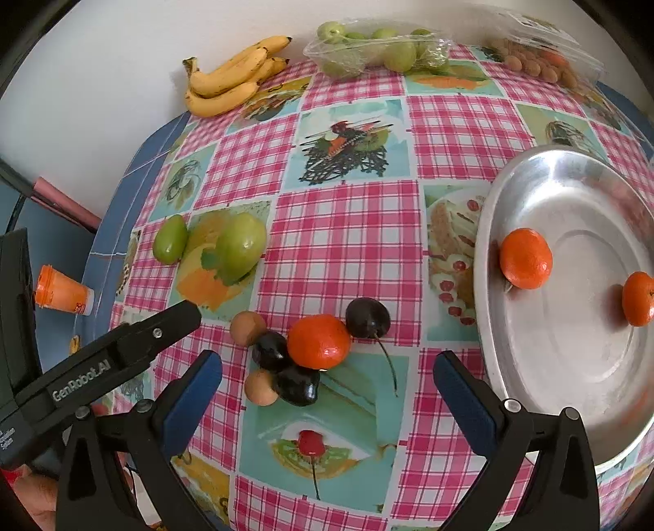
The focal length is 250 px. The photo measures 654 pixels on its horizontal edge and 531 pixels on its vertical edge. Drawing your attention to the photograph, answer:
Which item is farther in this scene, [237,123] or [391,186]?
[237,123]

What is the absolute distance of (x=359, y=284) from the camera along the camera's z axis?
0.17 meters

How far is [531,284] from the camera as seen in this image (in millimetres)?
110

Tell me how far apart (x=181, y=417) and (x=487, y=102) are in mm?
340

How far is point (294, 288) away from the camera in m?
0.19

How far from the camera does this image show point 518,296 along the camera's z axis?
0.13 metres

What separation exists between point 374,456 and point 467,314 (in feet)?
0.35

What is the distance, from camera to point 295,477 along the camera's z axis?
139 millimetres

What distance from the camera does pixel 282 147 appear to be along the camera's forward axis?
0.796ft

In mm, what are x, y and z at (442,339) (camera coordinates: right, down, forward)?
(72, 36, 141)

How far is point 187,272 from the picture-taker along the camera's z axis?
0.24 m

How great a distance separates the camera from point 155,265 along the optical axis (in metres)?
0.27

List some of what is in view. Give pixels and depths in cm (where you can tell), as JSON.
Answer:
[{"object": "checkered tabletop", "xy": [348, 241], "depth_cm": 18.2}, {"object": "metal plate", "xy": [572, 368]}, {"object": "tangerine", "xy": [319, 341], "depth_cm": 13.5}]

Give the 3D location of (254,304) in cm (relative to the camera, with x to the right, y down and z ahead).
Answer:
(-5.7, 1.9, 19.4)

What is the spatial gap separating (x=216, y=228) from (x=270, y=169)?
8.3 cm

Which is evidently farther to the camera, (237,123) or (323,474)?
(237,123)

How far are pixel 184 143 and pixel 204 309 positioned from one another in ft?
1.12

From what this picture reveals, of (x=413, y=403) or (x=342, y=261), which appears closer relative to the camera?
(x=413, y=403)
